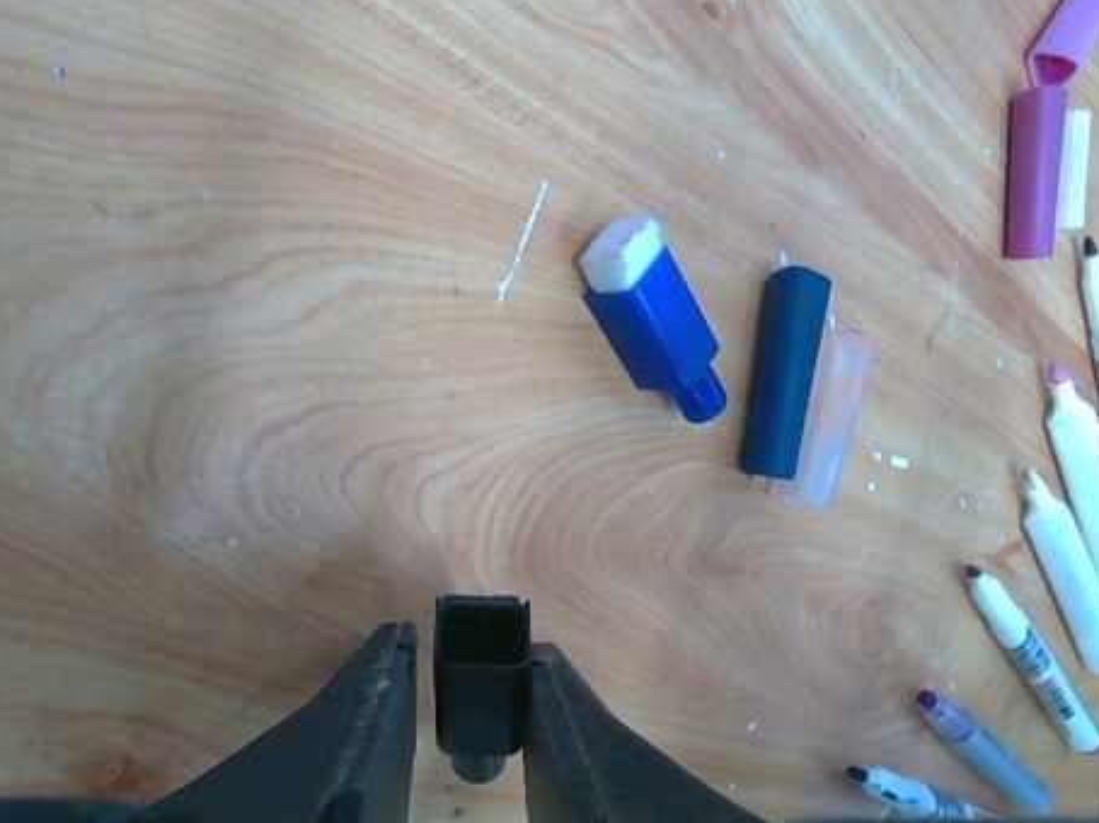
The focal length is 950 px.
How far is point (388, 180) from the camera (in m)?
0.14
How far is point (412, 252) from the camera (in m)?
0.14
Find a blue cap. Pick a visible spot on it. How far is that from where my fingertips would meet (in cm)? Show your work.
Where the fingertips would meet: pixel (465, 659), depth: about 14.9 cm
Blue cap: pixel (640, 301), depth: about 15.8 cm
Forward = object depth - fingertip depth = 15.8 - 14.9 = 0.9 cm
Right of the fingertips: about 2.9 cm
Down from the fingertips: about -5.9 cm
Straight-line distance = sqrt(forward^2 + right^2 + down^2) = sqrt(0.9^2 + 2.9^2 + (-5.9)^2) = 6.6 cm
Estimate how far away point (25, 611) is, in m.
0.12
